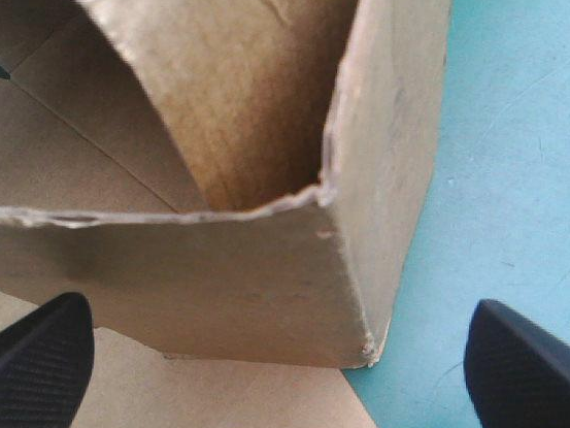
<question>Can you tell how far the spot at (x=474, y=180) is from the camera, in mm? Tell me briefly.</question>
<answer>Relative to the camera, the spot at (x=474, y=180) sits at a depth of 259 mm.</answer>
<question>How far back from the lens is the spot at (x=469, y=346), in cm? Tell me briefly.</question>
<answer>The spot at (x=469, y=346) is at a depth of 12.3 cm.</answer>
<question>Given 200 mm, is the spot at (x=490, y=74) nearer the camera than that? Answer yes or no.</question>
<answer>no</answer>
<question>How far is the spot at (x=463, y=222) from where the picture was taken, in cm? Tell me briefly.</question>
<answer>From the viewpoint of this photo, the spot at (x=463, y=222) is 25.1 cm away.</answer>
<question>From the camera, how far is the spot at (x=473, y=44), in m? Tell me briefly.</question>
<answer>The depth of the spot at (x=473, y=44) is 0.290 m.</answer>
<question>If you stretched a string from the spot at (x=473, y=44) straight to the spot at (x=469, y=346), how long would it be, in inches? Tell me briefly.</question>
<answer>Straight-line distance, the spot at (x=473, y=44) to the spot at (x=469, y=346): 8.6 in.</answer>
